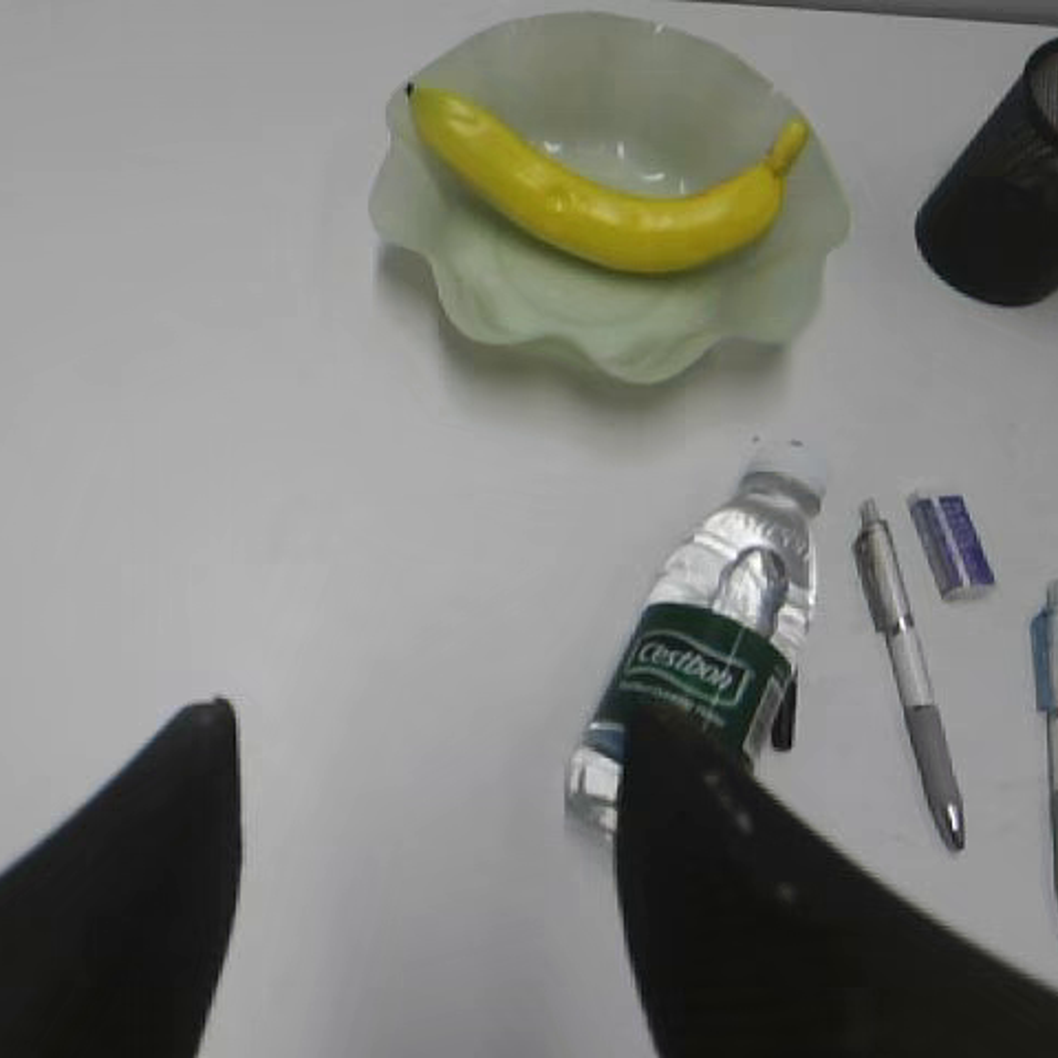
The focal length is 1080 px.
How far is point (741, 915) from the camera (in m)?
0.08
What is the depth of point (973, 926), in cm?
40.9
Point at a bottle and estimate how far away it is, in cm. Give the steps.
Position in the image: (724, 622)
Edge pixels: (642, 609), (791, 680)
Size in the image = sqrt((791 - 642)^2 + (680 - 609)^2) = 165 px
Physical size ≈ 5.9 cm
Distance from the camera = focal length * physical size / size in the image = 1080 * 5.9 / 165 = 38.6 cm
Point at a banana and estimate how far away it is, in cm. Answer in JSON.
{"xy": [627, 232], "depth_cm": 50.4}
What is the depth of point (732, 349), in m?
0.52
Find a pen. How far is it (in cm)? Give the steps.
Position in the image: (876, 556)
Edge pixels: (861, 507), (958, 846)
Size in the image = sqrt((958 - 861)^2 + (846 - 507)^2) = 353 px
Physical size ≈ 14.3 cm
Distance from the camera = focal length * physical size / size in the image = 1080 * 14.3 / 353 = 43.8 cm
